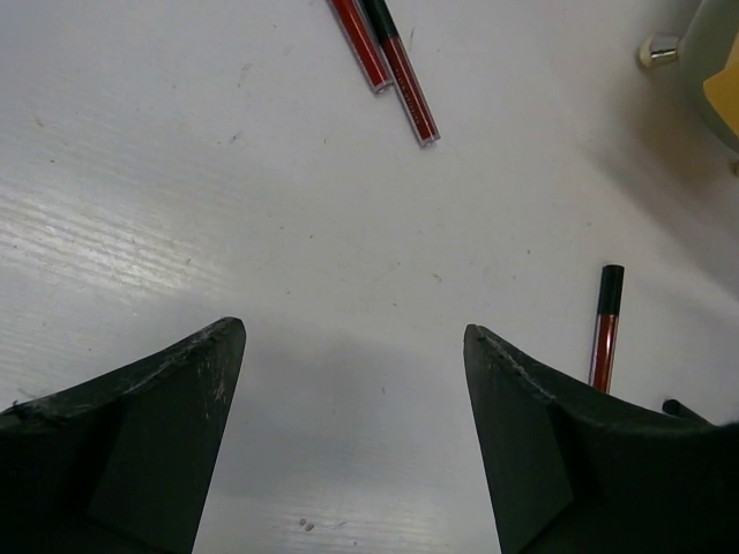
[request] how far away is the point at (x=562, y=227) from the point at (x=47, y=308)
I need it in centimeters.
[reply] About 31.8 cm.
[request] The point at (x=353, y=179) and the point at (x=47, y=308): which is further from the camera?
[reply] The point at (x=353, y=179).
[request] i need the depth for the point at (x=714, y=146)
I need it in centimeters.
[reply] About 41.1 cm.
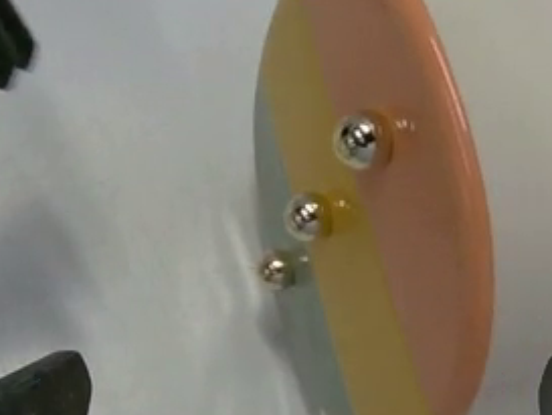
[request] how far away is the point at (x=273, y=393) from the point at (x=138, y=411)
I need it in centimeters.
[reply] About 7.8 cm.
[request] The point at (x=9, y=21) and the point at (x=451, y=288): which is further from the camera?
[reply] The point at (x=9, y=21).
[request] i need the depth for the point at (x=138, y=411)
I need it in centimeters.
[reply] About 44.5 cm.
